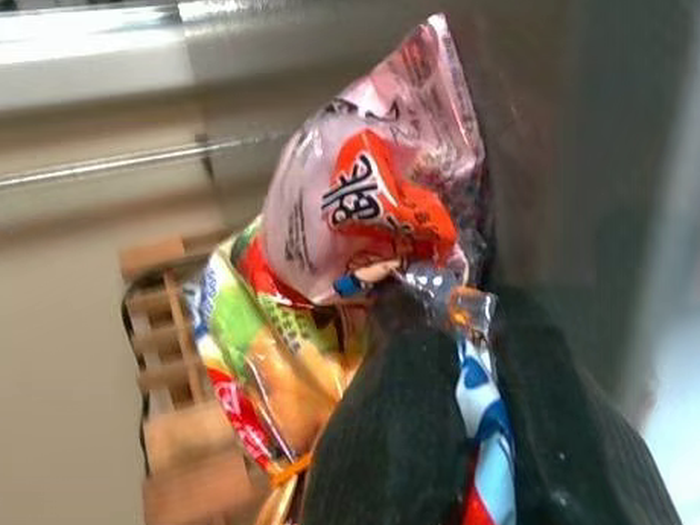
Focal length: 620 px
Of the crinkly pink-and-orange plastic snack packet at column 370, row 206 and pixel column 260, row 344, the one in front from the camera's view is the crinkly pink-and-orange plastic snack packet at column 370, row 206.
